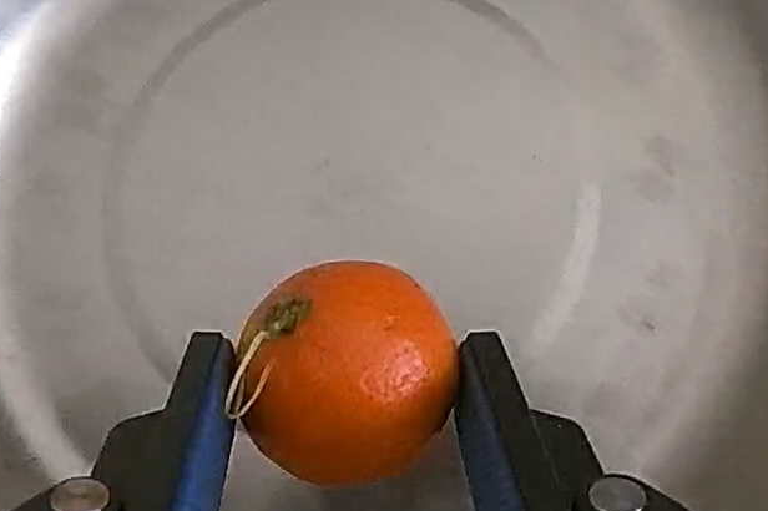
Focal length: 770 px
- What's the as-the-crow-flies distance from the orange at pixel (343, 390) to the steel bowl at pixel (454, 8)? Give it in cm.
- The distance is about 10.7 cm.
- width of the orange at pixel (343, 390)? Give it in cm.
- The orange at pixel (343, 390): about 3.3 cm.
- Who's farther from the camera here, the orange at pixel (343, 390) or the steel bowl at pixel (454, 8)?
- I'd go with the steel bowl.
